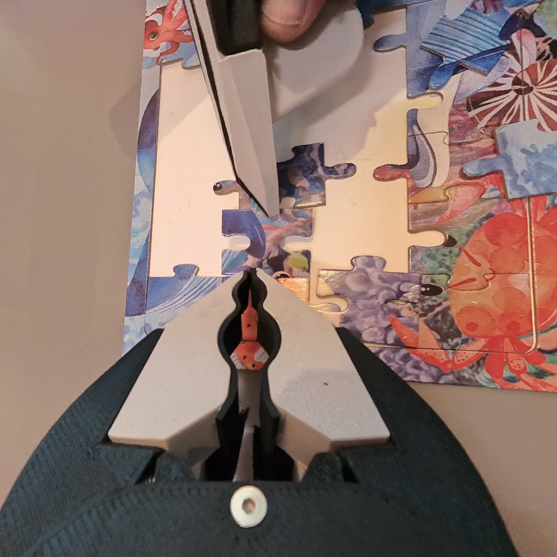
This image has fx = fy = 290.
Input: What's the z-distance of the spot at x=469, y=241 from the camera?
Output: Somewhere near 5.6 inches.
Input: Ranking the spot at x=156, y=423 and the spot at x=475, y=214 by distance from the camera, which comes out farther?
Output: I think the spot at x=475, y=214.
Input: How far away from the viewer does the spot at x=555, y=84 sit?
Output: I'd estimate 5.9 inches.
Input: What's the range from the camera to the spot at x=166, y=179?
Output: Looks like 7.0 inches.
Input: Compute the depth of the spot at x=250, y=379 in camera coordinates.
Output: That's 5.8 inches.
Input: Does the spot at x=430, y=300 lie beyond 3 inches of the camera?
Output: Yes
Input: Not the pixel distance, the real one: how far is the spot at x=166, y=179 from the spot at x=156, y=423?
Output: Approximately 6.0 inches.
